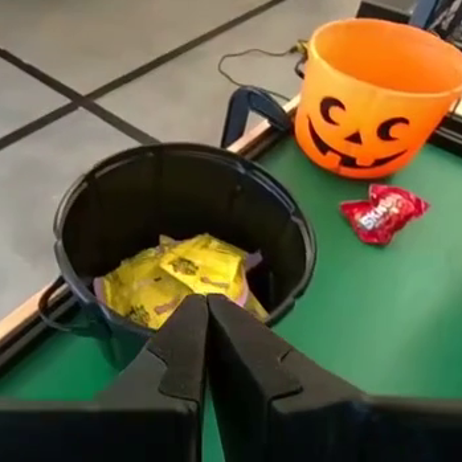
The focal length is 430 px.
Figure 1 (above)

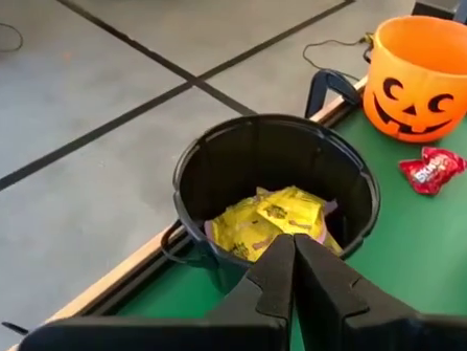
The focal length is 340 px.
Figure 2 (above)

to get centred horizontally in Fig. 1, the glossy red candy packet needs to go left.
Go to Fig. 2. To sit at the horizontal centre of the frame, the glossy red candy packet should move left.
